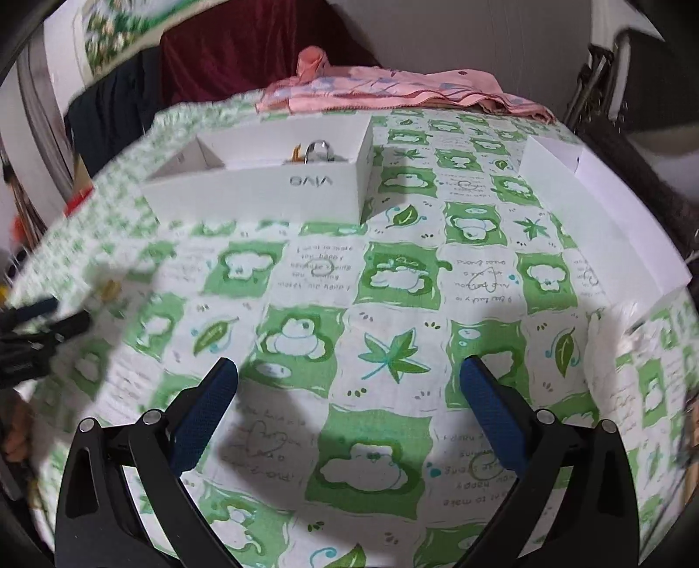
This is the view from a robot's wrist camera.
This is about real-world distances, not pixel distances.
| Euclidean the point at column 399, row 189–the point at column 523, row 197 | 10.8 cm |
| distance to the point at column 431, row 126 minus distance to the point at column 523, row 197 | 9.1 cm |
| distance from camera to the point at column 315, row 220 | 17.4 cm |
| nearest to cam (the point at column 399, row 189|the point at column 468, row 444) | The point at column 468, row 444 |
